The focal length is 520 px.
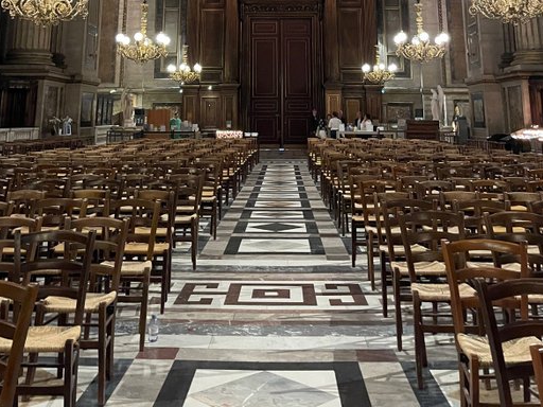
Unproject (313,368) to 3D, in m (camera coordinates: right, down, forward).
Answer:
(0.31, 1.21, 3.80)

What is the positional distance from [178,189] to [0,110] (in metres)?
16.5

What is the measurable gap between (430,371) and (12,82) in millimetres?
20331

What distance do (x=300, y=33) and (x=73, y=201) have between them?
28762 mm

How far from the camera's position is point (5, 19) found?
68.9ft

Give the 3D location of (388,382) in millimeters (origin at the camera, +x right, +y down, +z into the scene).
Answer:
(800, 1221, 3558)

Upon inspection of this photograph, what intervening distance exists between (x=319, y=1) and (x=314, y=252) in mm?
26882

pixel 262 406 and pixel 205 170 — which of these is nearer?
pixel 262 406

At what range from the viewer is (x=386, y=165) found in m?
9.51

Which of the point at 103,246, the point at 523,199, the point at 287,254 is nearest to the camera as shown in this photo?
the point at 103,246

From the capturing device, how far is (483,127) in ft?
66.3

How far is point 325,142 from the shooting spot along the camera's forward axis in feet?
62.1

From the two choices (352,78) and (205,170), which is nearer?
(205,170)

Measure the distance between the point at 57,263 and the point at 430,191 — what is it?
17.1 feet

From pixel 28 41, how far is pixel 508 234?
2109cm

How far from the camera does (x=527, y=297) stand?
325cm

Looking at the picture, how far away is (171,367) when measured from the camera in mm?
3792

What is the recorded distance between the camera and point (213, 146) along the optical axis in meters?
16.4

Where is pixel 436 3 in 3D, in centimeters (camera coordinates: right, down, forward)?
(985, -1195, 3119)

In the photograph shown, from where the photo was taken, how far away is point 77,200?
525cm

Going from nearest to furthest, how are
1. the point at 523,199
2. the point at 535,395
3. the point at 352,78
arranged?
1. the point at 535,395
2. the point at 523,199
3. the point at 352,78

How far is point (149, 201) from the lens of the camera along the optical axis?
16.8 ft

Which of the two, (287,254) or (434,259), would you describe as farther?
(287,254)
